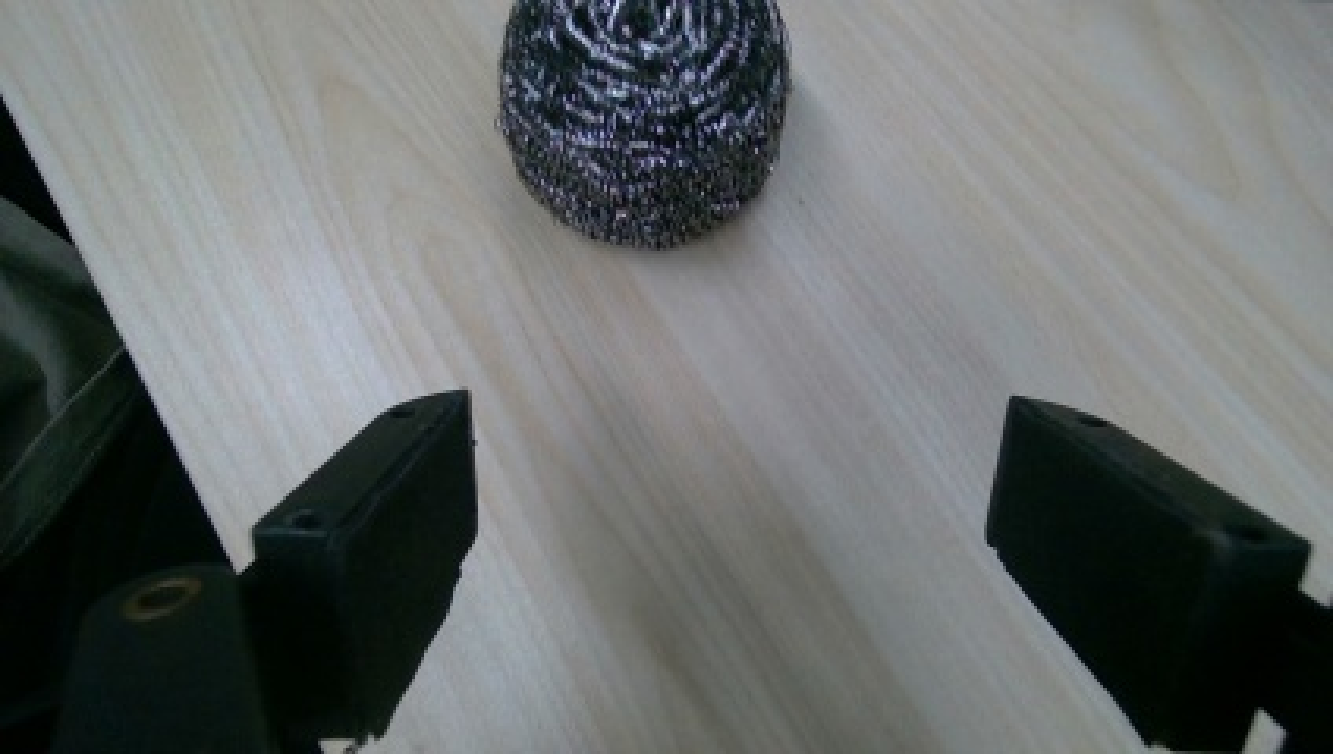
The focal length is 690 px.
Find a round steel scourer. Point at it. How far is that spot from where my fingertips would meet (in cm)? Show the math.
Where the fingertips would meet: at (719, 416), depth ~ 11.2 cm
Round steel scourer: at (646, 83), depth ~ 12.4 cm
Ahead = object depth - fingertip depth = 12.4 - 11.2 = 1.2 cm
Right of the fingertips ~ -1.2 cm
Down from the fingertips ~ -6.0 cm
Total distance = sqrt(ahead**2 + right**2 + down**2) = sqrt(1.2**2 + (-1.2)**2 + (-6.0)**2) = 6.2 cm
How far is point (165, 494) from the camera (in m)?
0.247
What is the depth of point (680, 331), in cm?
15.5
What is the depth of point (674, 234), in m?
0.149
